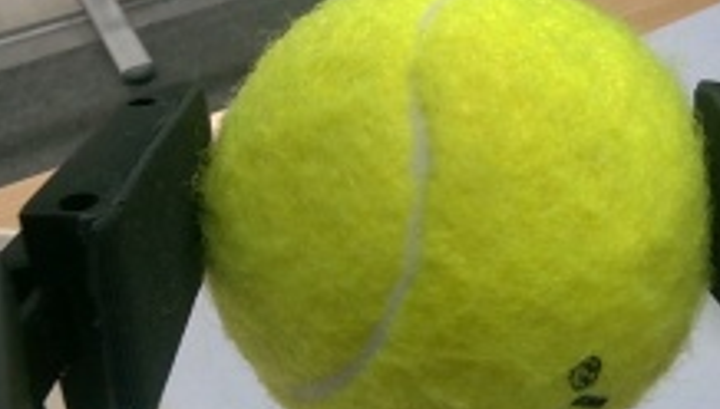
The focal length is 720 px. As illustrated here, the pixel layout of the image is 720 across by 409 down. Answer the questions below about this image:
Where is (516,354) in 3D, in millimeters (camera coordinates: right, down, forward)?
(18, 17, 82)

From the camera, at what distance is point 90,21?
173.5 cm

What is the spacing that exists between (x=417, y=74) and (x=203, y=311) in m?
0.300

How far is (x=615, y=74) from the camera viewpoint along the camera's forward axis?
0.087 metres

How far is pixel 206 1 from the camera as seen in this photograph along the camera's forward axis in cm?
181.2

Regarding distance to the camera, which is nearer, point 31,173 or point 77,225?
point 77,225

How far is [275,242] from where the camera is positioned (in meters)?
0.091

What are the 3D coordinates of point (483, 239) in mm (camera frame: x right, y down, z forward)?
(14, 4, 80)

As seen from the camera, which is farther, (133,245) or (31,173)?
(31,173)

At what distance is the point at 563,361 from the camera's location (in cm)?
8.4

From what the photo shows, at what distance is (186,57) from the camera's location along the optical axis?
1.651 metres

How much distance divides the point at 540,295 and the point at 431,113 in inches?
0.95

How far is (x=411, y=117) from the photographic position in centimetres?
8.2

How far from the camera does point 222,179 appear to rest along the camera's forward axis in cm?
9.9

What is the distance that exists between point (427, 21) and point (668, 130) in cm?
3.4

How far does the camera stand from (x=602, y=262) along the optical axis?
0.082m

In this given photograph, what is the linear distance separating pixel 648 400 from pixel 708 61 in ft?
0.984

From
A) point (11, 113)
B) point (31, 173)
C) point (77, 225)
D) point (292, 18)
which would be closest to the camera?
point (77, 225)

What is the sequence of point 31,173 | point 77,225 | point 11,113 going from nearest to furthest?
point 77,225
point 31,173
point 11,113

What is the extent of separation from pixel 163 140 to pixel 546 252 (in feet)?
0.164

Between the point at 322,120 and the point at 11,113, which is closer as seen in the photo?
the point at 322,120

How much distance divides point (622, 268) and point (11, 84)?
1714 mm

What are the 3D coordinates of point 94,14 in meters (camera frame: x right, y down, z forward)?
(-0.615, -0.442, 1.692)
